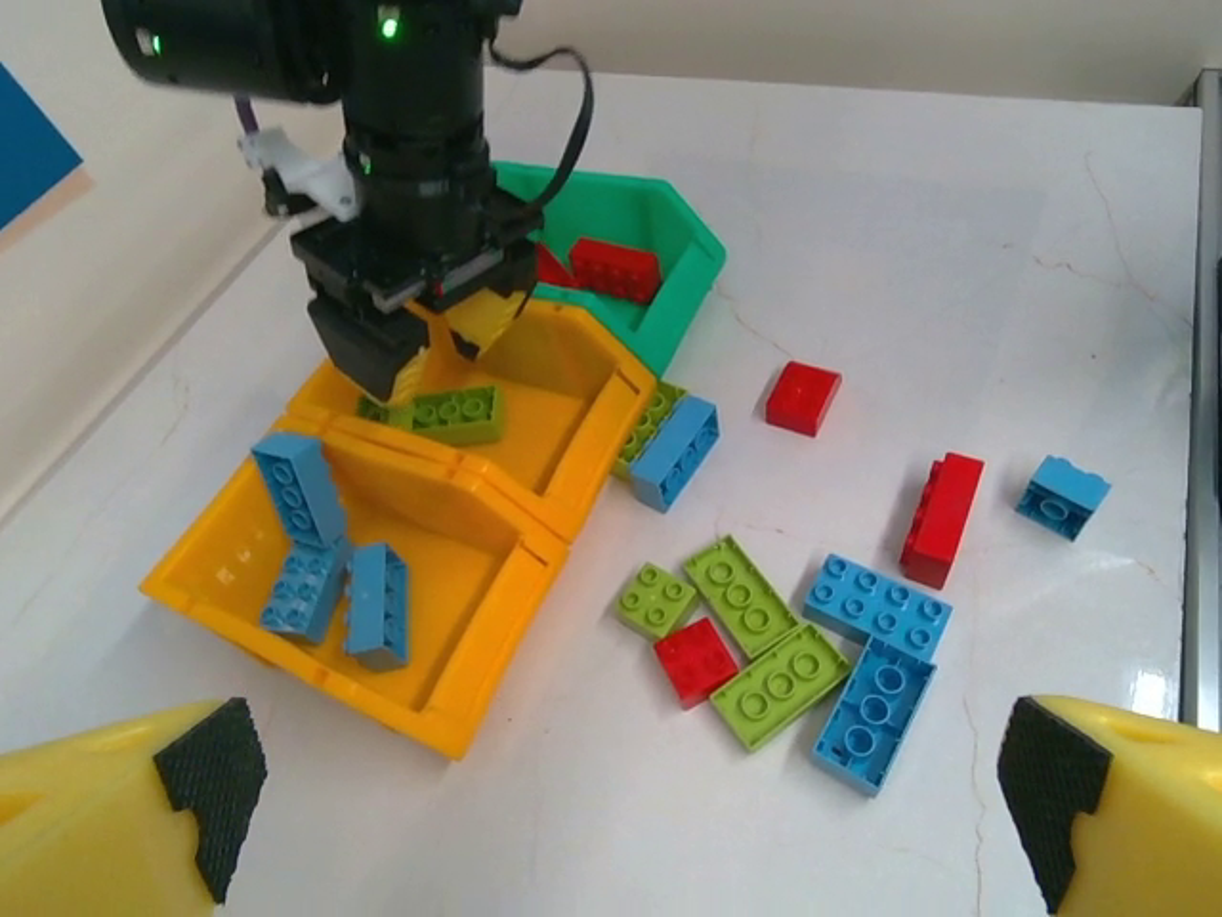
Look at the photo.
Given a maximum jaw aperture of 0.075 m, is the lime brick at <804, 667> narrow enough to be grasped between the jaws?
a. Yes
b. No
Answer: a. Yes
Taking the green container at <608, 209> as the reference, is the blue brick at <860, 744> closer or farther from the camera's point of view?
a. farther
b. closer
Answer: b. closer
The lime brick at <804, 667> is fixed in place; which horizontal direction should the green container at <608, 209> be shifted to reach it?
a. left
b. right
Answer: b. right
